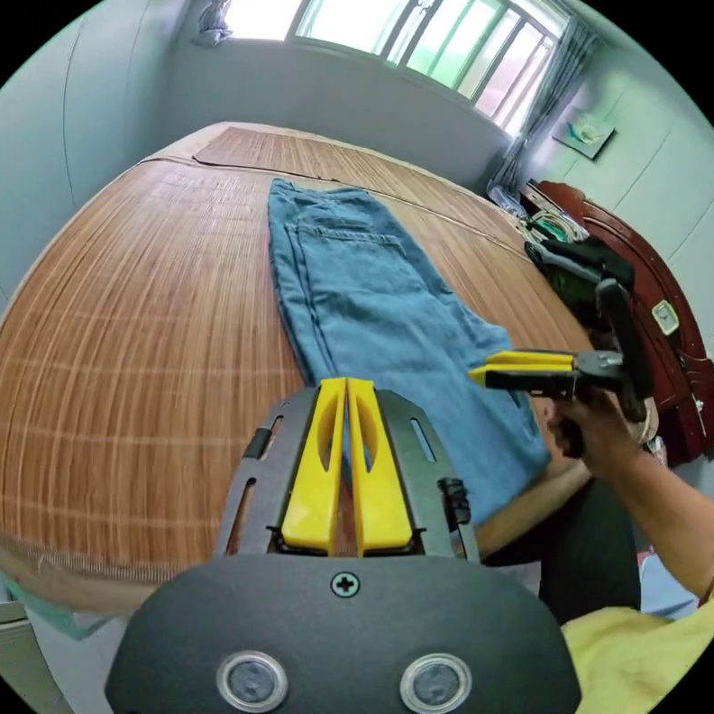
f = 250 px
<question>Report the point-to-point distance between the surface at [273, 466] and the surface at [433, 270].</question>
<answer>38.8 cm.</answer>
<question>Report the point-to-point distance between the surface at [559, 476] and the surface at [127, 407].</question>
<answer>50.7 cm.</answer>
<question>Report the point-to-point distance between the surface at [265, 196] and the surface at [434, 297].</question>
<answer>35.0 cm.</answer>
<question>So how far away from us is the surface at [244, 236] in this picture?</question>
<answer>31.7 cm.</answer>
<question>Give the depth of the surface at [127, 407] relative to the camera.</question>
<answer>14.8 cm.</answer>
<question>For this image, determine the depth of the surface at [433, 270].</question>
<answer>38.8 cm.</answer>
<question>Give me the range from the camera to the surface at [559, 476].</question>
<answer>27.2 cm.</answer>
